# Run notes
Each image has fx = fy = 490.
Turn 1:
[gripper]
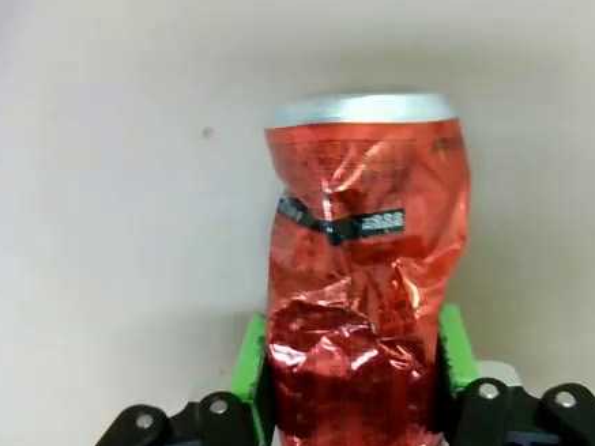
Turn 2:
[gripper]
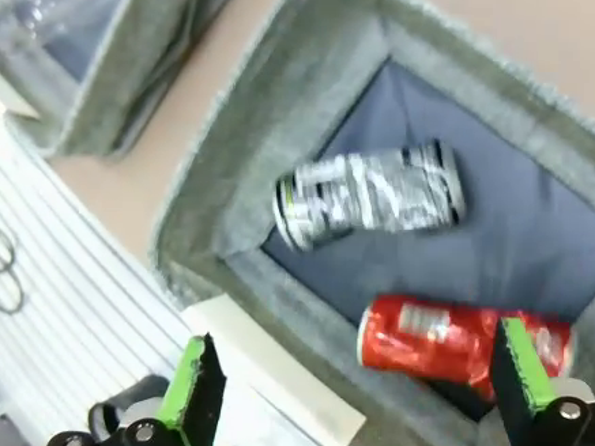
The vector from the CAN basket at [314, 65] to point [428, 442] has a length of 10 inches.
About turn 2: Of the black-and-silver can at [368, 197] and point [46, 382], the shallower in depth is the black-and-silver can at [368, 197].
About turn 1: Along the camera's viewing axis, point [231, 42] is 6 inches out.
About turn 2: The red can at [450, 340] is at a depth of 11 inches.
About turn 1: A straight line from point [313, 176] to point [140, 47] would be 3 inches long.
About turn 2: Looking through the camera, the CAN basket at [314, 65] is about 12 inches away.
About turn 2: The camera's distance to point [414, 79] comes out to 12 inches.
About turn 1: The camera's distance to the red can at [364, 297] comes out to 5 inches.
